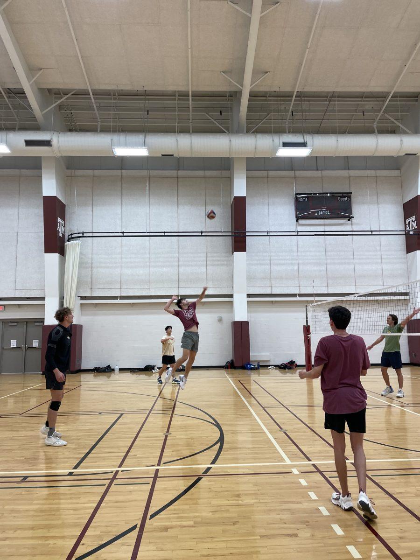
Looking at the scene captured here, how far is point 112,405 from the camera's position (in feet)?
28.0

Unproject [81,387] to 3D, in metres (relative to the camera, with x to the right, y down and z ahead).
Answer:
(-4.09, 3.41, 11.68)

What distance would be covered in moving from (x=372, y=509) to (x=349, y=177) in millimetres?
16982

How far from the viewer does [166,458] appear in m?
4.69

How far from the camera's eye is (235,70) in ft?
43.3

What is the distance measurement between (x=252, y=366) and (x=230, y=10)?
1267 cm

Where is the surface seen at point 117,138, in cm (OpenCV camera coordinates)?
(-344, -526, 1368)

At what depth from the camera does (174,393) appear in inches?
392

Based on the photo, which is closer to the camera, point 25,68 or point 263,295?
point 25,68

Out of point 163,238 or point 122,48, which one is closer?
point 122,48

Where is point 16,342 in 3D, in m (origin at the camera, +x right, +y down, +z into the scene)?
(-8.60, 2.77, 16.31)

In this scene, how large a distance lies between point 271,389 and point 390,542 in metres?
7.74

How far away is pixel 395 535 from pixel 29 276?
652 inches

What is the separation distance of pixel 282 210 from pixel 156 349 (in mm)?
8709

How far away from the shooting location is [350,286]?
16906 millimetres

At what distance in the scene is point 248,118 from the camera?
16547 millimetres

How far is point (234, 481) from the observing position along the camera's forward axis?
3924mm

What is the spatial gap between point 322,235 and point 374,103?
6.01 m

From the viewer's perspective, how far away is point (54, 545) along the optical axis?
108 inches

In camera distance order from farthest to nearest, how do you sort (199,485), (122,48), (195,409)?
(122,48) > (195,409) > (199,485)

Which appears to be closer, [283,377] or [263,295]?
[283,377]

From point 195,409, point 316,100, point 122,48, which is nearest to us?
point 195,409

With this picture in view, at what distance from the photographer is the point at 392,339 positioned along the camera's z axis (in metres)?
8.87
